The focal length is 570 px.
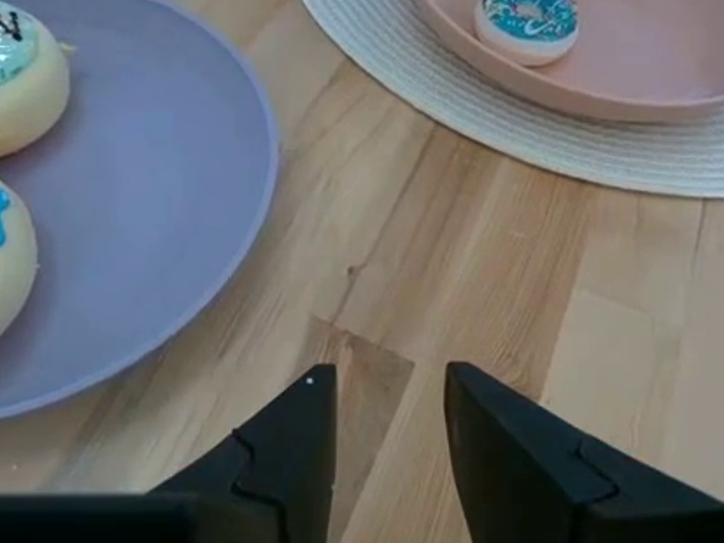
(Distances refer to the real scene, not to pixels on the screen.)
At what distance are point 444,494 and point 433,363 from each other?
4.4 centimetres

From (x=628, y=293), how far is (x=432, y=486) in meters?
0.112

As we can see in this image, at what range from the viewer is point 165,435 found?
0.174m

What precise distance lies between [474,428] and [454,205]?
0.526 feet

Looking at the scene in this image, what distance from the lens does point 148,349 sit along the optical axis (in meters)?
0.165

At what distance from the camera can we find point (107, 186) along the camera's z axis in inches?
8.48

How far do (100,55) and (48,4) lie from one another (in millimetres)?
31

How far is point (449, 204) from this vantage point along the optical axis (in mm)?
237

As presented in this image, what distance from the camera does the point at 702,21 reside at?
313 millimetres

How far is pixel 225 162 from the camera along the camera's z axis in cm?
22.0

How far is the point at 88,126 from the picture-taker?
0.751ft

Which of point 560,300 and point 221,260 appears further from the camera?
point 560,300

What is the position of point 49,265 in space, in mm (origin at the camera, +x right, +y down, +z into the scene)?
(-109, -2, 194)

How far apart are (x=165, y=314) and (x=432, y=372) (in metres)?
0.091

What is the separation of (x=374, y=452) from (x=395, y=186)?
4.35 inches

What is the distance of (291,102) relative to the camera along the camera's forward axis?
256 millimetres

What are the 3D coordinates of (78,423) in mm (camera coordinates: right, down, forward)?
(-89, 47, 172)

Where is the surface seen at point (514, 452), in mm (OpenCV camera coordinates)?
(19, 23, 71)

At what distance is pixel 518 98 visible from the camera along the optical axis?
272mm

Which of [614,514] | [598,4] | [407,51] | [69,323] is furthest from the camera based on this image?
[598,4]

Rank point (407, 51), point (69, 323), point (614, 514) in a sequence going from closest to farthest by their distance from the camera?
1. point (614, 514)
2. point (69, 323)
3. point (407, 51)

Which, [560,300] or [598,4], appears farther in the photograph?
[598,4]

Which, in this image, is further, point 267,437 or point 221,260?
point 221,260
